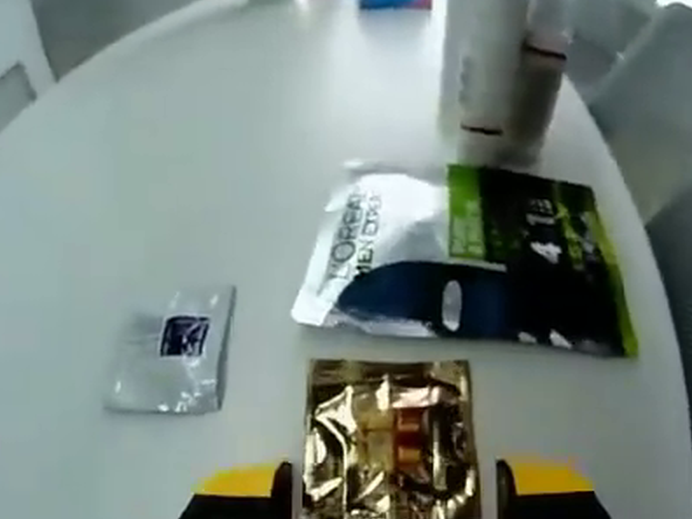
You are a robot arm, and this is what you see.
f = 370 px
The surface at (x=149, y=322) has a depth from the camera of 6.4 inches.
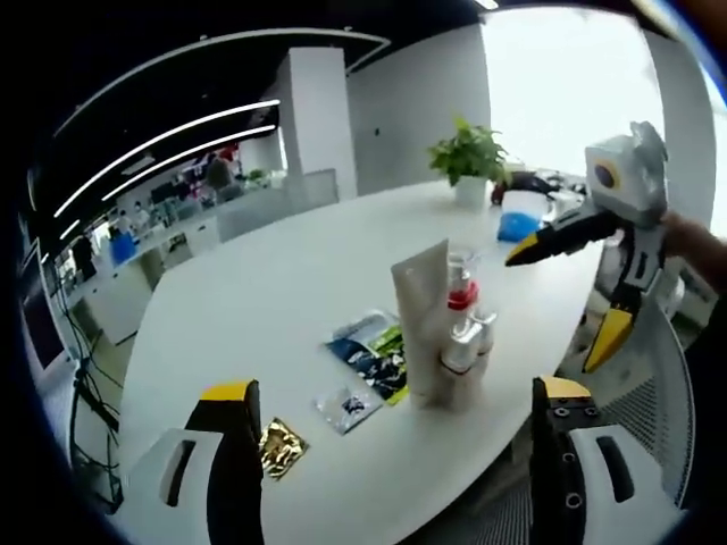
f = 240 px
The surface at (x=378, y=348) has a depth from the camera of 13.1 inches.
